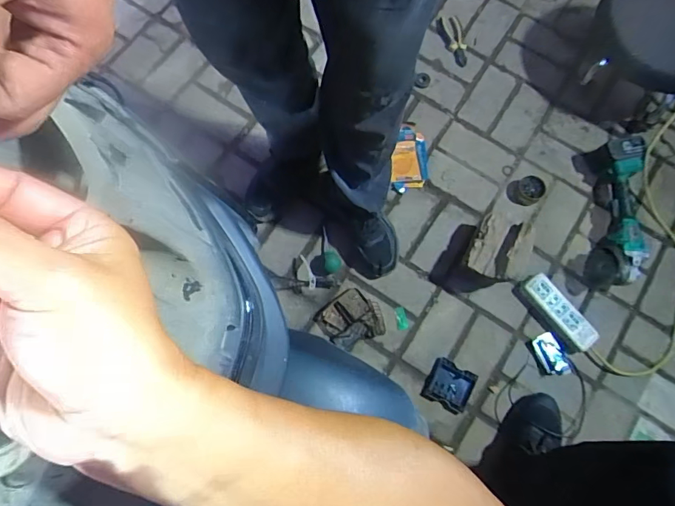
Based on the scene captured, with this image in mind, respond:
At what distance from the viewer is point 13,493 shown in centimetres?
21.6

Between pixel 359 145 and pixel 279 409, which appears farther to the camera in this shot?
pixel 359 145

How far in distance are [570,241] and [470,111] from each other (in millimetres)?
403

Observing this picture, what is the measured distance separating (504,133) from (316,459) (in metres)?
1.066

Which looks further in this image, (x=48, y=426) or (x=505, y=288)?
(x=505, y=288)

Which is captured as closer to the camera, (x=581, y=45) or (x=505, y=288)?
(x=505, y=288)

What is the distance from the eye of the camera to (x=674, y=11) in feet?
3.033

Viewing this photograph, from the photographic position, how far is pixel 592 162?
1.072 meters

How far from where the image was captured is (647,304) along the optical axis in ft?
3.477

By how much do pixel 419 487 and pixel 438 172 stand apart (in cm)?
92.5

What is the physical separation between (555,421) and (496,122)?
2.310 ft

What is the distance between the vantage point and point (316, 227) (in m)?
1.029

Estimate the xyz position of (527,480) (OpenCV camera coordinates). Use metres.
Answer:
(0.375, 0.449, 0.895)

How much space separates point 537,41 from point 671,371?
2.940 ft

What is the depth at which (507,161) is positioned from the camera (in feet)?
3.701

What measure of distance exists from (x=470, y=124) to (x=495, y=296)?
16.83 inches

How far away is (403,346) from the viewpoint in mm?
1009

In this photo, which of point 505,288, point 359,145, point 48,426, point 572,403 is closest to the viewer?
point 48,426

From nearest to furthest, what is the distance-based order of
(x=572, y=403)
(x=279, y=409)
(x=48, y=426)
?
(x=48, y=426) < (x=279, y=409) < (x=572, y=403)

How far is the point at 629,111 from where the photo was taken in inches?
45.41

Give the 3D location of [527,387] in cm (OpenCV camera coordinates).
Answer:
(40.3, 28.6, 96.2)

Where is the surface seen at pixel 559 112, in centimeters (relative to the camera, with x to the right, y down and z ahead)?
(57.0, -36.1, 116.5)

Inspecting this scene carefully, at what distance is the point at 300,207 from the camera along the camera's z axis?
1065 mm
